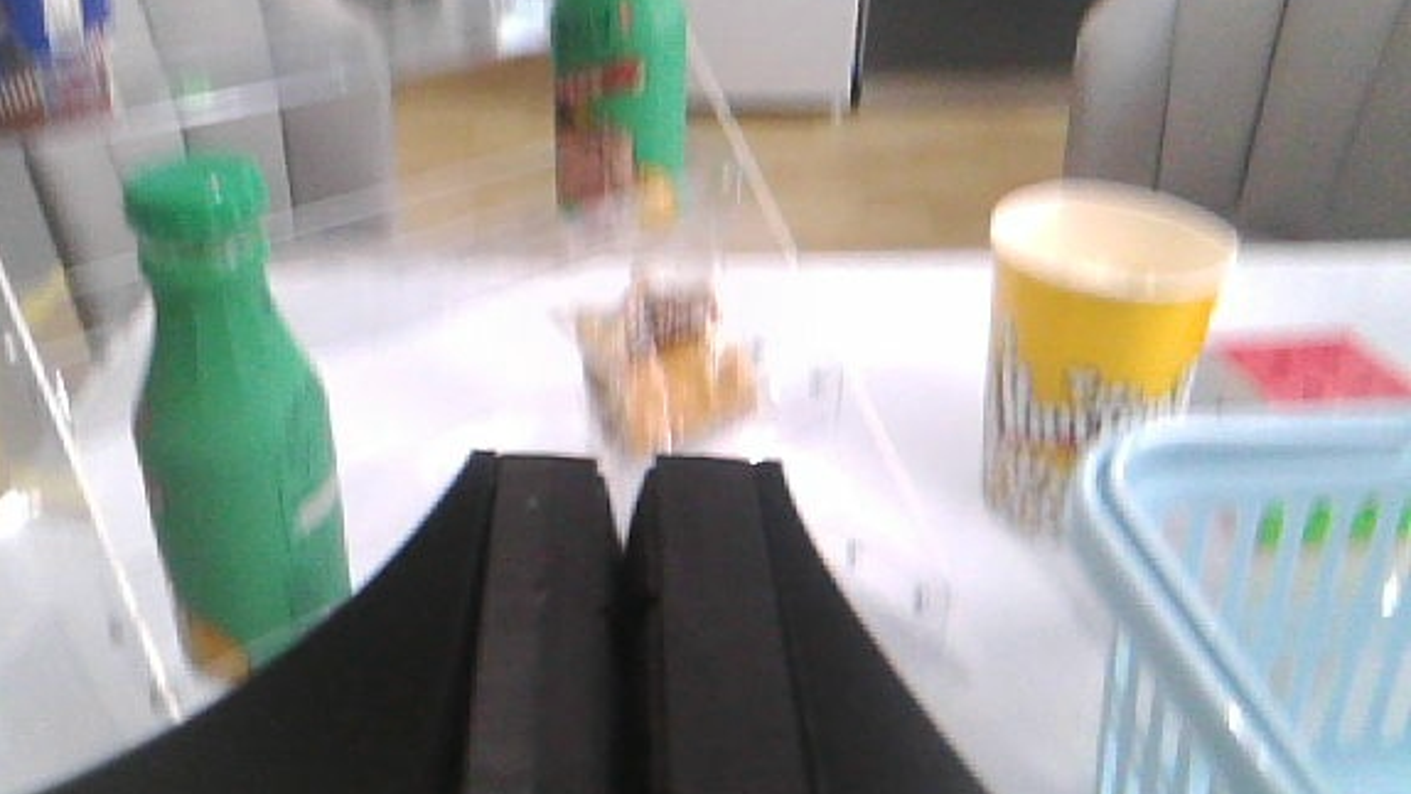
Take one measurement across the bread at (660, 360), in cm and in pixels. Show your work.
Real size ≈ 7.3 cm
Endpoints: (587, 388), (730, 334)
Apparent size = sqrt((730 - 587)^2 + (388 - 334)^2) = 153 px
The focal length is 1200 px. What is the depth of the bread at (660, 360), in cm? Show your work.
Distance = focal length * real size / apparent size = 1200 * 7.3 / 153 = 57.3 cm
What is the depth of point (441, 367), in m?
0.86
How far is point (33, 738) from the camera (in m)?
0.57
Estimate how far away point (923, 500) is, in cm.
71.6
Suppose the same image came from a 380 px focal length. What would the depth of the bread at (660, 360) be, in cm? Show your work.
Distance = focal length * real size / apparent size = 380 * 7.3 / 153 = 18.1 cm
